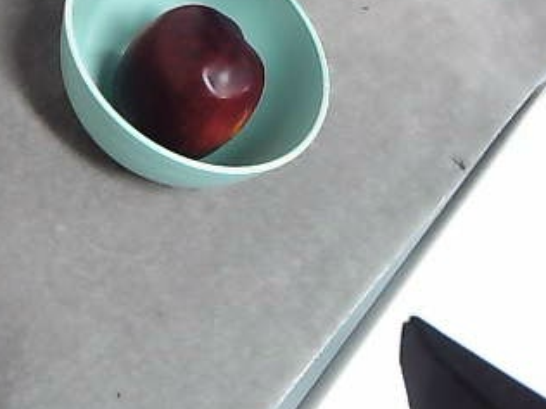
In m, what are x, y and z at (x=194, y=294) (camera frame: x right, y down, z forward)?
(-0.034, 0.038, 0.336)

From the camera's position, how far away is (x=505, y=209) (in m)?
0.456

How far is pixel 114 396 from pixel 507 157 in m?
0.281

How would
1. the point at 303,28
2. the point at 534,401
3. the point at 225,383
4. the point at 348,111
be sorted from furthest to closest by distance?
the point at 348,111, the point at 303,28, the point at 225,383, the point at 534,401

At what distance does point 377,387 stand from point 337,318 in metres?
0.034

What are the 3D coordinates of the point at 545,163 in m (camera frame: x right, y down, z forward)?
(0.161, -0.025, 0.489)

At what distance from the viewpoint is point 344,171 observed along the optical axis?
0.408 m

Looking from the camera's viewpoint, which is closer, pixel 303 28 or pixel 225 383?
pixel 225 383

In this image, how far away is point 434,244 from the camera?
42.0 cm

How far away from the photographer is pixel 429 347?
114mm

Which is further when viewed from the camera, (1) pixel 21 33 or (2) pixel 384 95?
(2) pixel 384 95

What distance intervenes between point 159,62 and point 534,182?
25.8 cm

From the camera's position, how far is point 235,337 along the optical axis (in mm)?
338

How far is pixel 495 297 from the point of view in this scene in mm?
425

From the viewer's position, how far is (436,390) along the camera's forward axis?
11.1 centimetres

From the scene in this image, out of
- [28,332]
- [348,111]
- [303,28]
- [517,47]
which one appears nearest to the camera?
[28,332]

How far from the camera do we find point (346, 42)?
0.450 meters

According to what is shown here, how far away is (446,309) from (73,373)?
0.195 meters

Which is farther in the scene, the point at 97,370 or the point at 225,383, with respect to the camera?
the point at 225,383

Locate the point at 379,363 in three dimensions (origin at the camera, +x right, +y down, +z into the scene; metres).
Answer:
(0.048, 0.072, 0.371)

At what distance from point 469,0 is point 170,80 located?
281 mm

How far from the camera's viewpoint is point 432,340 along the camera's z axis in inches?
4.53

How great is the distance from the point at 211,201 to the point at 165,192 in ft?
0.076
